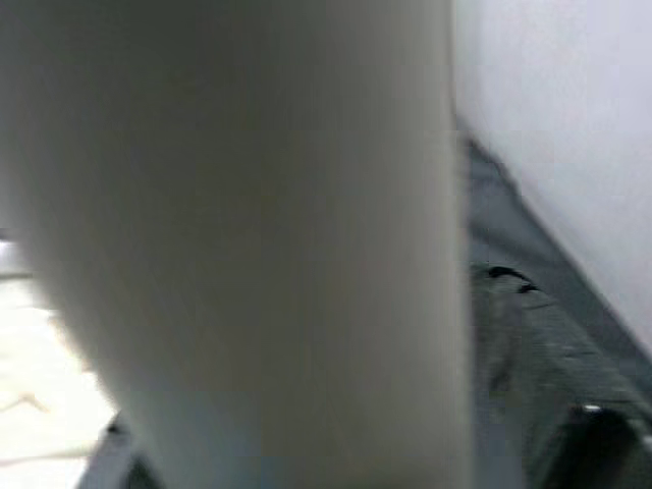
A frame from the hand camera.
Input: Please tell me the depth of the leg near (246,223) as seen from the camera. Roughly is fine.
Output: Around 2 in
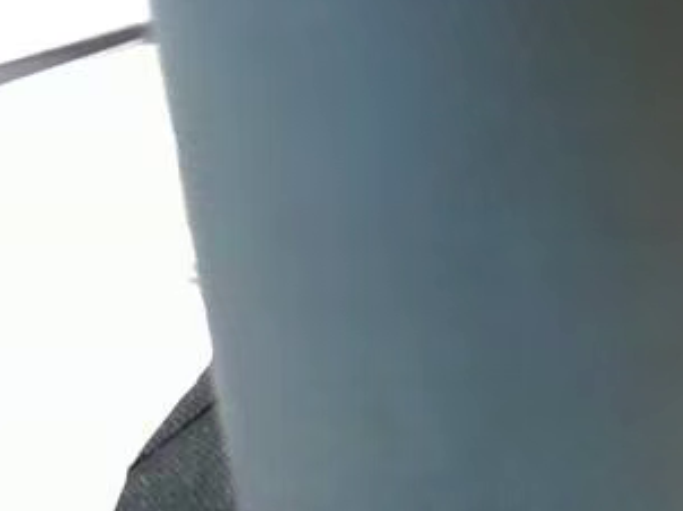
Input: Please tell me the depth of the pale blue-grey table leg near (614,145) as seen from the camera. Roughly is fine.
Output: Around 2 in
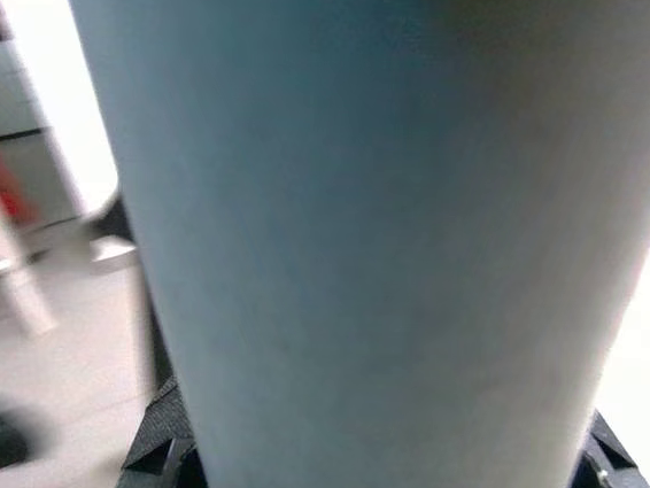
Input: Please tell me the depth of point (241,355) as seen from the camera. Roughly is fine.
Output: Around 2 in
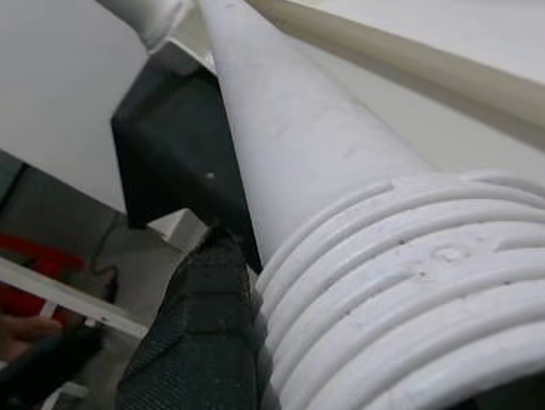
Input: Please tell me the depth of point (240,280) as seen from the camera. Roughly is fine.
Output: Around 3 in
